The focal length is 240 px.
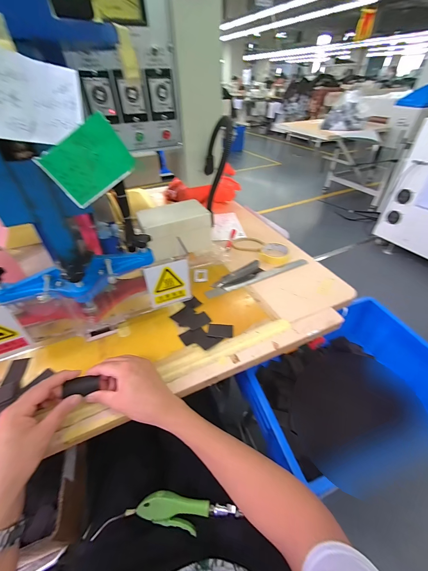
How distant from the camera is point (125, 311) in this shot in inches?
20.62

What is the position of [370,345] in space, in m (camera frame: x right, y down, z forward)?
(0.503, 0.191, 0.769)

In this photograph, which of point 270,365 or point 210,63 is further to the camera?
point 270,365

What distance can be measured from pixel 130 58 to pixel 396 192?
2296 millimetres

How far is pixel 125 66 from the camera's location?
271mm

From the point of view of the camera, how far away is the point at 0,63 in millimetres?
223

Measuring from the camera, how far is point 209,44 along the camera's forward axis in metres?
0.50

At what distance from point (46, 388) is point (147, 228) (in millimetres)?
336

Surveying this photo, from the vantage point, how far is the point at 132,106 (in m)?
0.50

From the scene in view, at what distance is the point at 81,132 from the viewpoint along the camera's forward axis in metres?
0.27

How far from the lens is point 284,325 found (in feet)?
1.76

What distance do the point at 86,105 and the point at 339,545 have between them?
0.77 meters

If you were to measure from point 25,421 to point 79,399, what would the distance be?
0.07 m

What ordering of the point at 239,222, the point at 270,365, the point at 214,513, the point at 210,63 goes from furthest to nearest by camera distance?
the point at 239,222
the point at 270,365
the point at 210,63
the point at 214,513

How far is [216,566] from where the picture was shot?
13.35 inches

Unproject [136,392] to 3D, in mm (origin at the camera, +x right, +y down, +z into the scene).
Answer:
(-117, 162, 365)

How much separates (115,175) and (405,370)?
0.85 meters

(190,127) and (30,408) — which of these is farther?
(190,127)

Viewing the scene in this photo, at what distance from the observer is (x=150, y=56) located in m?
0.47

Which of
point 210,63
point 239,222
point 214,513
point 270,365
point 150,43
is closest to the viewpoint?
point 214,513

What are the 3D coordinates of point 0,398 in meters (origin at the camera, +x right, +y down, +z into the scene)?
(-0.369, 0.196, 0.414)

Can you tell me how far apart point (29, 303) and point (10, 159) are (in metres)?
0.24

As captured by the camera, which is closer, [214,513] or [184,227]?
[214,513]
